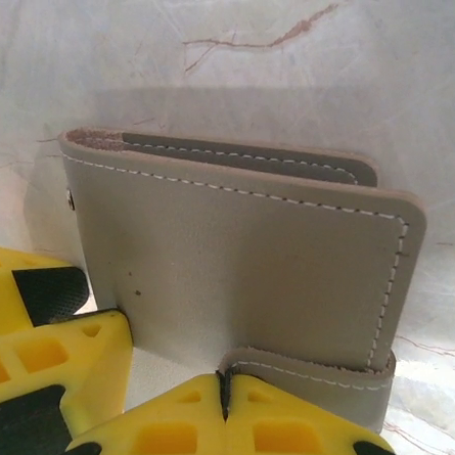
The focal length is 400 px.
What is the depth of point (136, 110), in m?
0.093
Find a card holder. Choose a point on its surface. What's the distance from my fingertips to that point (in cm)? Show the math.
Where the fingertips would meet: at (225, 398), depth ≈ 9.3 cm
Card holder: at (261, 260), depth ≈ 7.9 cm
Ahead = object depth − fingertip depth = 7.9 − 9.3 = -1.4 cm
Right of the fingertips ≈ 0.7 cm
Down from the fingertips ≈ -3.2 cm
Distance = √(ahead² + right² + down²) = √((-1.4)² + 0.7² + (-3.2)²) = 3.6 cm
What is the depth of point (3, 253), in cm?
12.5
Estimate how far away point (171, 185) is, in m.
0.080
